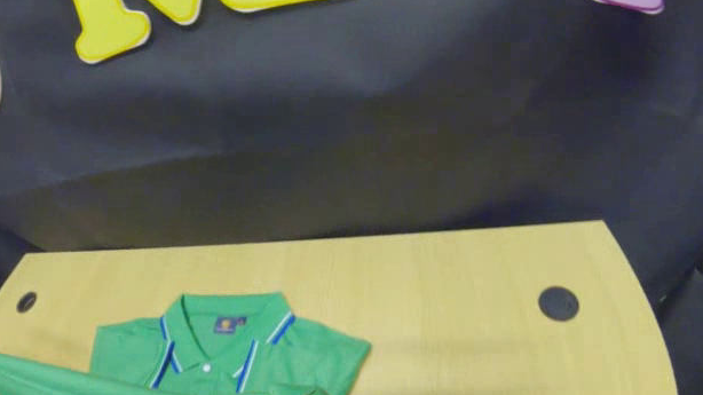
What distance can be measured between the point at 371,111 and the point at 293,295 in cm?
26.4

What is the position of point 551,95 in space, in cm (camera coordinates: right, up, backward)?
(22.8, 13.4, -35.6)

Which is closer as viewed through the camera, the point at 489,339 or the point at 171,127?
the point at 489,339

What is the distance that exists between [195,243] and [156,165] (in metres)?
0.170

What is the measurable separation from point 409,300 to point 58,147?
52.8 centimetres

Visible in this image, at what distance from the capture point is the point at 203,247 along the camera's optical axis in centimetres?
53.5

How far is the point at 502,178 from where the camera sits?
44.2 cm

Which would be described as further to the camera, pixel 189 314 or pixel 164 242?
pixel 164 242

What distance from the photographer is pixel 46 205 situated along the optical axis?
469 mm

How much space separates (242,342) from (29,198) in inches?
18.70

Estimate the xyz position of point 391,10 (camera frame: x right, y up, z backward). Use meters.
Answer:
(0.047, 0.204, -0.314)

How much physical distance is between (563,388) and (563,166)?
0.962 feet

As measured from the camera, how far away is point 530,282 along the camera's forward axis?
1.363ft

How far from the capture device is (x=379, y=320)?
39.7cm

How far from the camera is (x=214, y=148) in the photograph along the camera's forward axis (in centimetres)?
41.5

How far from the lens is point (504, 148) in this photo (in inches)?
16.18

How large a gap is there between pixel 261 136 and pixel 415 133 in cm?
17.0

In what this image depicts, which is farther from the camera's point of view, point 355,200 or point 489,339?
point 355,200

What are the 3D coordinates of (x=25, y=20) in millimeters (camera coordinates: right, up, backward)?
(-385, 290, -279)

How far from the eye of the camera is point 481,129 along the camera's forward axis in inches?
15.60

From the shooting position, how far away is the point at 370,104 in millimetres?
379
